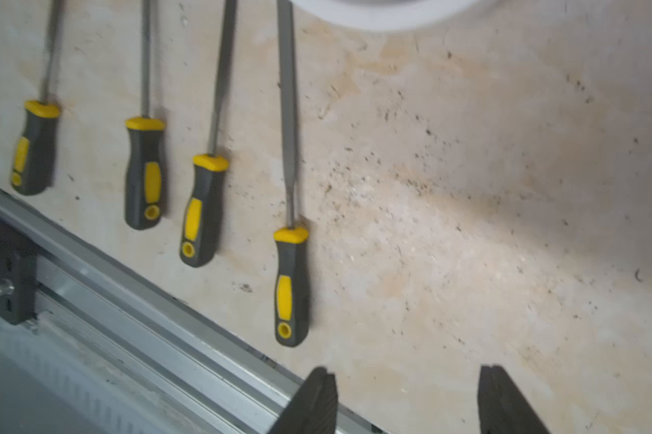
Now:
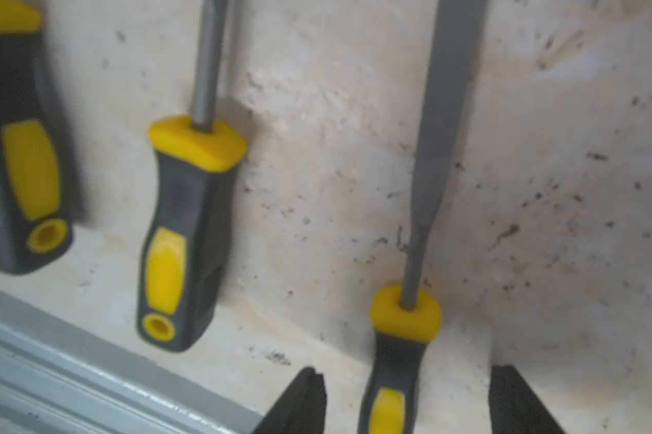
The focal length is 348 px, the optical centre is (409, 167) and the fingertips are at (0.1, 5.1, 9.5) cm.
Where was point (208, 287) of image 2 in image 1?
[210, 230]
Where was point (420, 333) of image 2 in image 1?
[297, 239]
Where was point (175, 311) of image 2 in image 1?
[195, 239]
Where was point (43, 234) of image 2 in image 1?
[150, 211]
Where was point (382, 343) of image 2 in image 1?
[279, 247]
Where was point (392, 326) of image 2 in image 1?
[283, 237]
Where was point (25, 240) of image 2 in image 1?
[144, 211]
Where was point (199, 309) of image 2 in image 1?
[206, 243]
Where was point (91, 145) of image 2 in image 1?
[173, 175]
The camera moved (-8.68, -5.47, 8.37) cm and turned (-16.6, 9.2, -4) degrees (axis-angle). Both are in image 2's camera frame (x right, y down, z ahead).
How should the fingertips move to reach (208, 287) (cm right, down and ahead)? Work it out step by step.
In image 1: (210, 230)
Lens distortion: small
Corrected for the turn = (210, 230) rotated by (16.6, -9.2, 4) degrees = (128, 112)
Parallax in y = 112 − 287 = -175 px
Pixels from centre = 112 − 167 = -55 px
Depth = (focal length × move down − pixels from centre × move ahead) ÷ parallax = (348 × (-5.47) − (-55) × 8.37) ÷ (-175) = (-1903.56 − (-460.35)) ÷ (-175) = -1443.21 ÷ (-175) = 8.2 cm
Right of the camera ≈ -4.8 cm
Down from the camera ≈ 2.6 cm
Offset = (right, down, depth) − fingertips = (-4.8, 2.6, 8.2) − (0.1, 5.1, 9.5) = (-4.9, -2.5, -1.3) cm
Would closing now pinch that exact spot? no
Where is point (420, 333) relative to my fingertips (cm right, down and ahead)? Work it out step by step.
In image 1: (297, 239)
Lens distortion: small
Corrected for the turn = (297, 239) rotated by (16.6, -9.2, 4) degrees = (232, 128)
Parallax in y = 128 − 333 = -205 px
Pixels from centre = 128 − 167 = -39 px
Depth = (focal length × move down − pixels from centre × move ahead) ÷ parallax = (348 × (-5.47) − (-39) × 8.37) ÷ (-205) = (-1903.56 − (-326.43)) ÷ (-205) = -1577.13 ÷ (-205) = 7.7 cm
Right of the camera ≈ 0.2 cm
Down from the camera ≈ 3.4 cm
Offset = (right, down, depth) − fingertips = (0.2, 3.4, 7.7) − (0.1, 5.1, 9.5) = (0.1, -1.7, -1.8) cm
Would closing now pinch that exact spot? no
